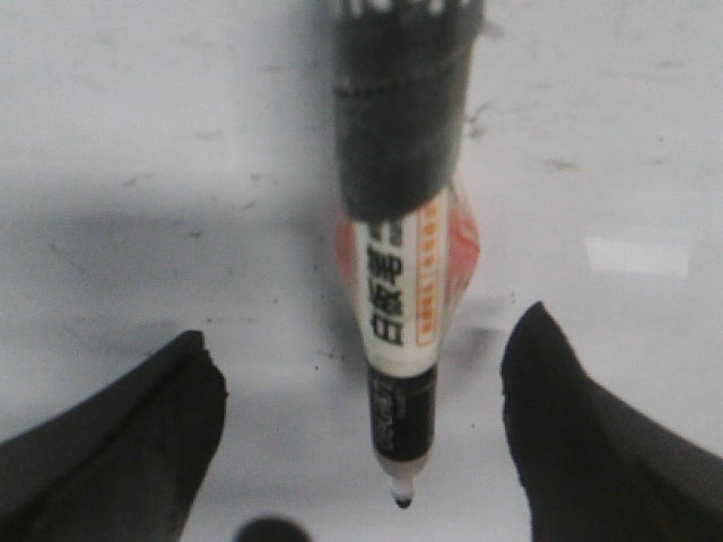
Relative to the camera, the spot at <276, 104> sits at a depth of 10.5 cm.
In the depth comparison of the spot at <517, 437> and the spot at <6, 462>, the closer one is the spot at <6, 462>.
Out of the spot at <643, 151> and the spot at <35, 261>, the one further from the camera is the spot at <35, 261>.
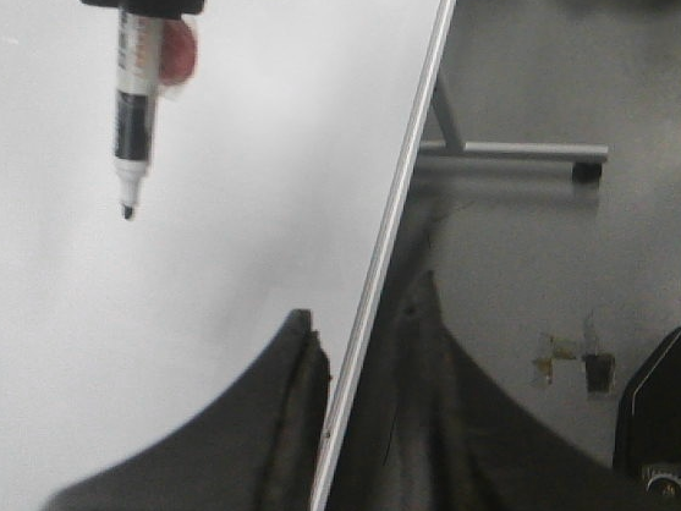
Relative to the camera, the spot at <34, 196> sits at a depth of 35.2 cm.
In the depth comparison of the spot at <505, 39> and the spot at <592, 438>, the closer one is the spot at <592, 438>.
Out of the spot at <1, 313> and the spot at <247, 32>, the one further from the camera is the spot at <247, 32>.
